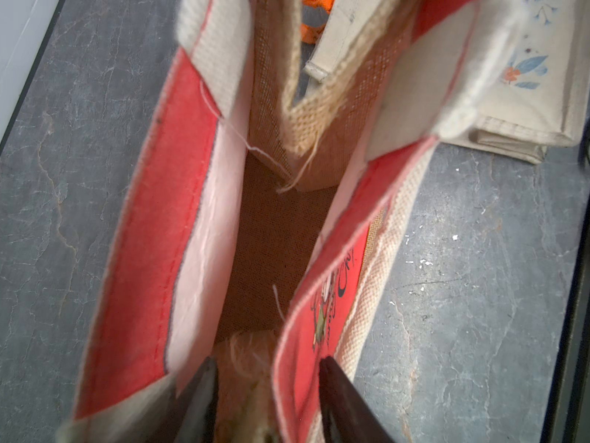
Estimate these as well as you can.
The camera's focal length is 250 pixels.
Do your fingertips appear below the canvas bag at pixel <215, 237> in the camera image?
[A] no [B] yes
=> B
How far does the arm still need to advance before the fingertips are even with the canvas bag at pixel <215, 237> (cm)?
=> 2.5 centimeters
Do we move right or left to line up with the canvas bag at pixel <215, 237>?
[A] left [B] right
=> A
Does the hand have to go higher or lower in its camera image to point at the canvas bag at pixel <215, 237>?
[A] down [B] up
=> B
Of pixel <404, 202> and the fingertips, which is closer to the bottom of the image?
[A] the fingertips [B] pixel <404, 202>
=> A
